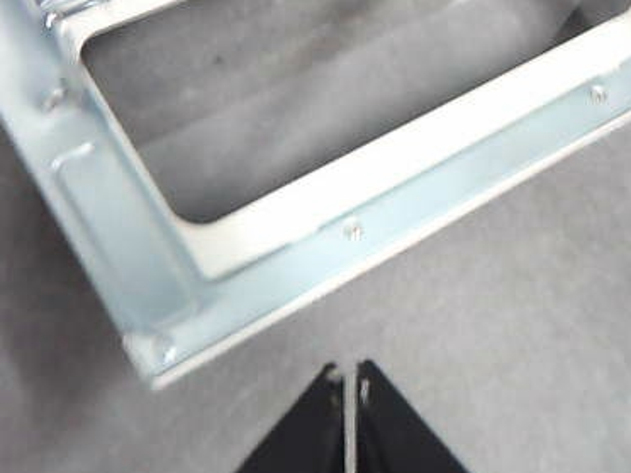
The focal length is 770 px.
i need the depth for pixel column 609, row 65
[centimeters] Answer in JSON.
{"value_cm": 31.6}

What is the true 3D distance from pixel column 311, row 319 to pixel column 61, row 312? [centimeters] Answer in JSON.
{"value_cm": 9.3}

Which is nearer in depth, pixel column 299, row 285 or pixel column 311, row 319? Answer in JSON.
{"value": "pixel column 299, row 285"}

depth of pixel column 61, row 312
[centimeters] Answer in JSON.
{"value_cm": 29.2}

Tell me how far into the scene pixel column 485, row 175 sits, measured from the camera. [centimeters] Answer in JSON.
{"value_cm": 28.7}

